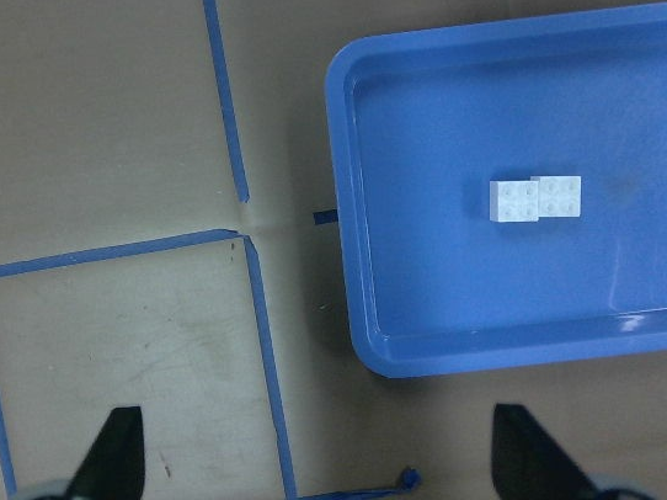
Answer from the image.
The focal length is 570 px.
The alignment correction needed for the block near [512, 198] in the end effector's frame is 0.171 m right and 0.031 m up.
The approach depth from the fingertips to the block near [512, 198] is about 0.295 m.
